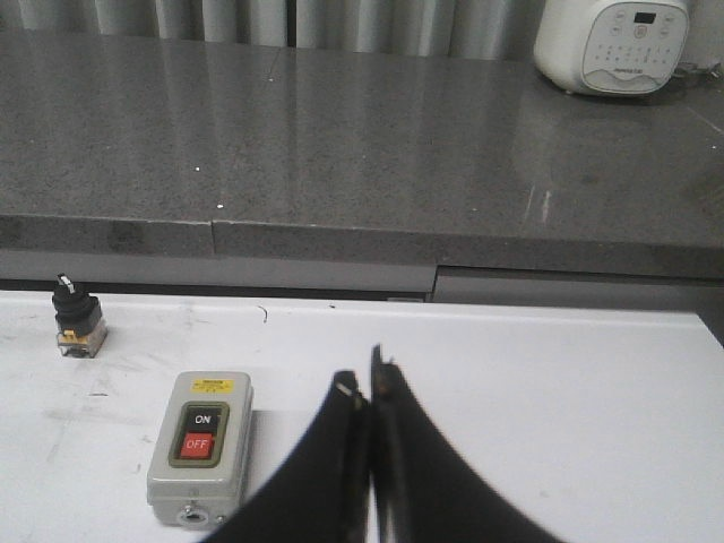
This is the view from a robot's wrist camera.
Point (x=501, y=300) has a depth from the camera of six hundred six millimetres.
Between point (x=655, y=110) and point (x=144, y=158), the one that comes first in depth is point (x=144, y=158).
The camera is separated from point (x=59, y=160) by six hundred millimetres.
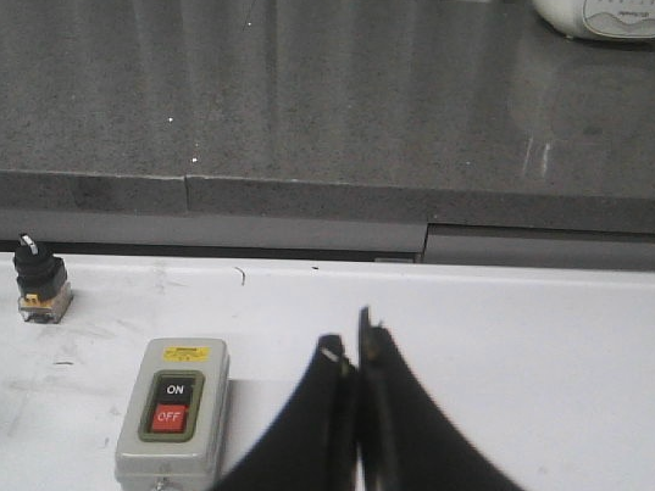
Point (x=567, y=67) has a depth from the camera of seven hundred ninety-one millimetres.
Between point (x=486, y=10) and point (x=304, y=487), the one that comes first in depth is point (x=304, y=487).
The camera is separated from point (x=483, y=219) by five hundred fifty-three millimetres.
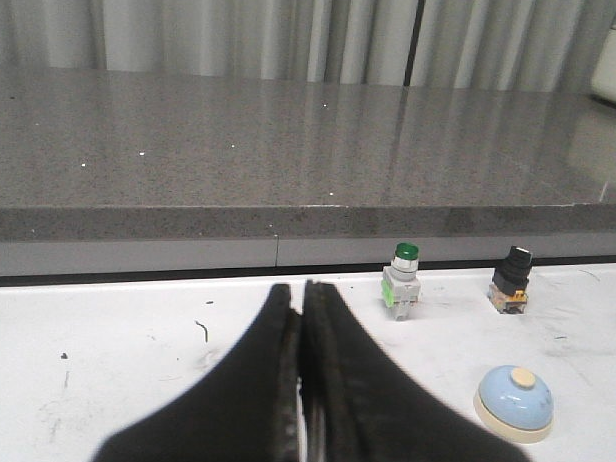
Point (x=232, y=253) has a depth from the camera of five hundred sixty-eight millimetres.
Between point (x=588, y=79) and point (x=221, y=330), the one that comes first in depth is point (x=221, y=330).
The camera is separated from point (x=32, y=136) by six hundred fifty-one millimetres.
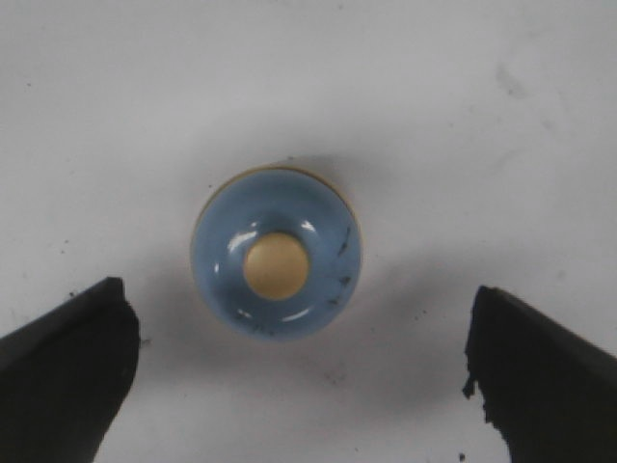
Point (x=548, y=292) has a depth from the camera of one hundred ninety-three millimetres.
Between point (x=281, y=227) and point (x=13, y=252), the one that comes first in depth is point (x=281, y=227).
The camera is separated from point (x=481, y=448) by one hundred ninety-one millimetres.
